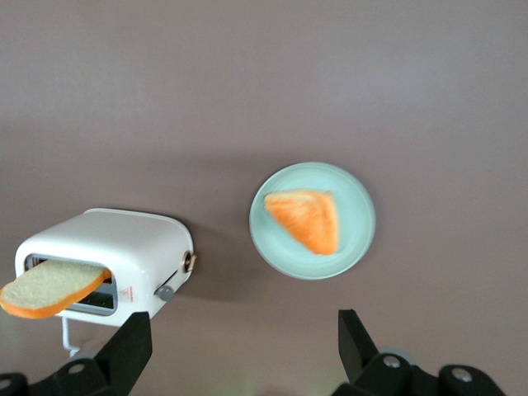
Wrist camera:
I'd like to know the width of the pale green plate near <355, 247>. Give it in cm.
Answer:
20.7 cm
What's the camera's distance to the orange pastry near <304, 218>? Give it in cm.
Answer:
50.1 cm
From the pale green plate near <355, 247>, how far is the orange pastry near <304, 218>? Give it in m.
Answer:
0.108 m
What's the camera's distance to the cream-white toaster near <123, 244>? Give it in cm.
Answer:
46.3 cm
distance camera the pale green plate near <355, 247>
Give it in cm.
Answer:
53.4 cm
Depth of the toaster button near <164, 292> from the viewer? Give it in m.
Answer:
0.456 m
